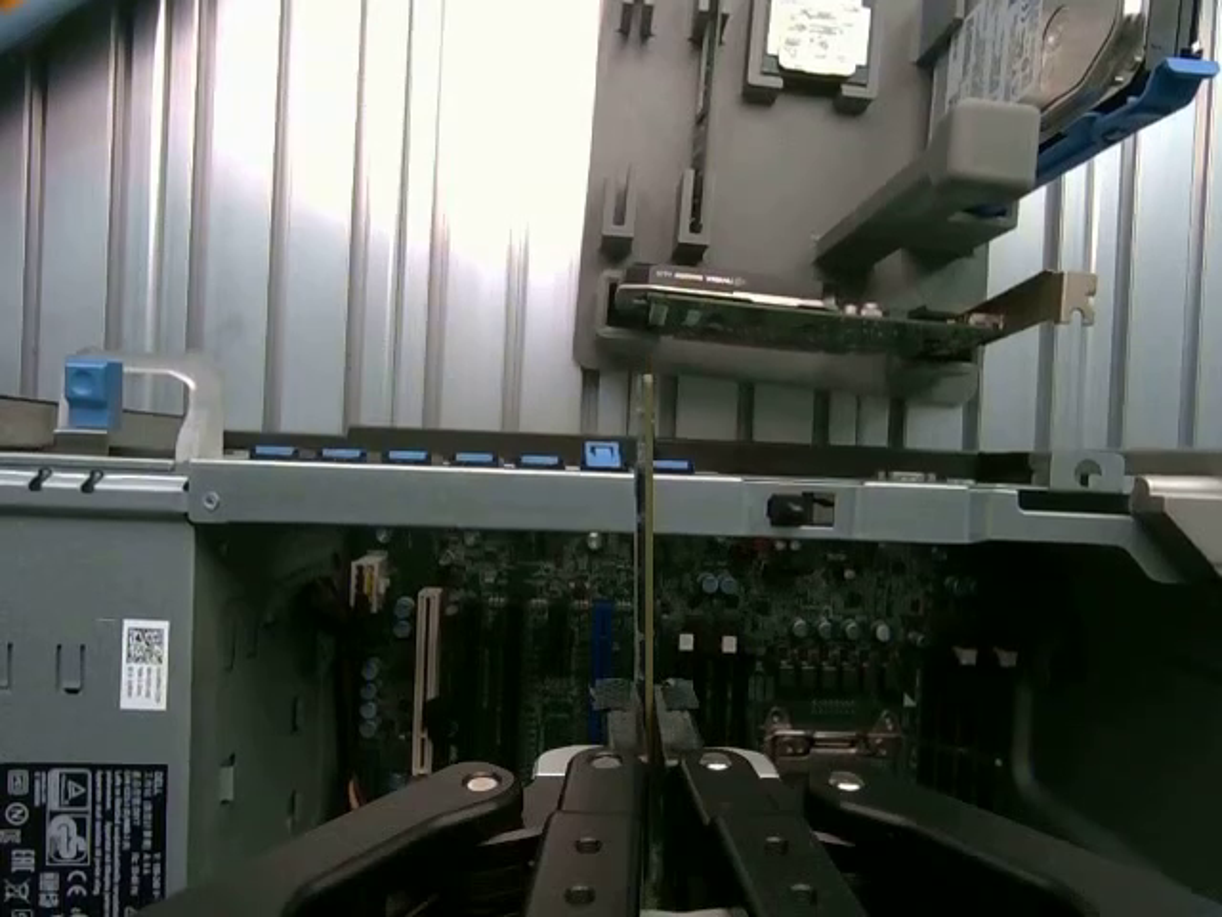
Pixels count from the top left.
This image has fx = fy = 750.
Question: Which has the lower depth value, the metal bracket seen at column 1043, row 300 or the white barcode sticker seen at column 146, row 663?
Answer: The white barcode sticker.

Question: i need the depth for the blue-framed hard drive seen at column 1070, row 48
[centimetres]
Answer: 26.3 cm.

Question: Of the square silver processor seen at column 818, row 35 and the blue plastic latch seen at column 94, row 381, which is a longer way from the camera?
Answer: The square silver processor.

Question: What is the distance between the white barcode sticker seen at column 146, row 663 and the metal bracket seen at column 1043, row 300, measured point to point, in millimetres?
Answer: 323 mm.

